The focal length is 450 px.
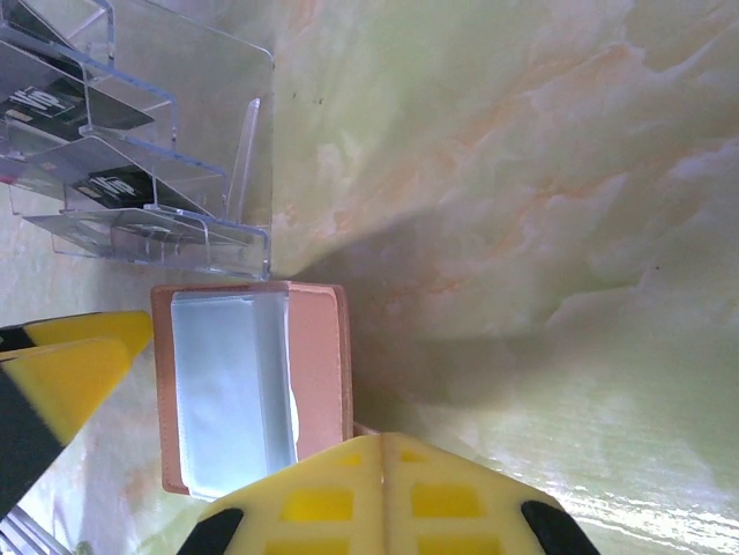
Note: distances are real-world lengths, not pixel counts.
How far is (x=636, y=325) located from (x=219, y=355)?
16.1 centimetres

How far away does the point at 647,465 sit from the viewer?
11.5 cm

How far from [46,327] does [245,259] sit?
11.1 cm

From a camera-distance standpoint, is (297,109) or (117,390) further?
(117,390)

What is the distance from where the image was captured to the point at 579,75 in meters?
0.12

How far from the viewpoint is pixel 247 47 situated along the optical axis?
21.1cm

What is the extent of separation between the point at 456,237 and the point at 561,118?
0.05m

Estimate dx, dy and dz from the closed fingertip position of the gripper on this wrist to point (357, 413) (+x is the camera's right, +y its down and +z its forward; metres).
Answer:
(-0.008, 0.017, 0.086)

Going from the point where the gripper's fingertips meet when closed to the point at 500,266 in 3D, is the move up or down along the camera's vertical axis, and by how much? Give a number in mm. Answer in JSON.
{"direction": "up", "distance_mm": 40}

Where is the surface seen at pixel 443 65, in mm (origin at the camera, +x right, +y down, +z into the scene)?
(23, -70, 147)

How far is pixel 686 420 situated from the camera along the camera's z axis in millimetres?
110

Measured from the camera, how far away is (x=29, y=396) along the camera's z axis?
0.15 metres

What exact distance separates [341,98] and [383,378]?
109 mm

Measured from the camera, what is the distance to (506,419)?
0.457ft

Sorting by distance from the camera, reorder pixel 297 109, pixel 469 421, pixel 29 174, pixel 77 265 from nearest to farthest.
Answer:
pixel 469 421, pixel 297 109, pixel 29 174, pixel 77 265

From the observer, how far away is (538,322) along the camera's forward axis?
0.431 feet

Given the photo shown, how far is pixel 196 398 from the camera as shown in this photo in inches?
8.22

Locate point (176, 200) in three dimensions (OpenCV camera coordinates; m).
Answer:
(-0.079, -0.031, 0.181)

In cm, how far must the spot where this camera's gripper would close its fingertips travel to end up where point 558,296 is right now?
6.9

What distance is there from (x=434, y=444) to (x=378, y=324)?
1.85 inches

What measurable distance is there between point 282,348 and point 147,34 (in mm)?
222

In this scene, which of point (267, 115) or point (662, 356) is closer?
point (662, 356)

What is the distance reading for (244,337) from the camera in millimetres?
190

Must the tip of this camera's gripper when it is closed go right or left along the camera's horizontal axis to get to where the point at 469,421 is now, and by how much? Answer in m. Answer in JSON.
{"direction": "right", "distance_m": 0.030}

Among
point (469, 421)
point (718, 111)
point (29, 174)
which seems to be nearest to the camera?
point (718, 111)

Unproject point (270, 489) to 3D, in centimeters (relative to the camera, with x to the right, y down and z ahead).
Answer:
(-1.6, 3.3, 6.9)

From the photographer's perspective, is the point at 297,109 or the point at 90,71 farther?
the point at 297,109
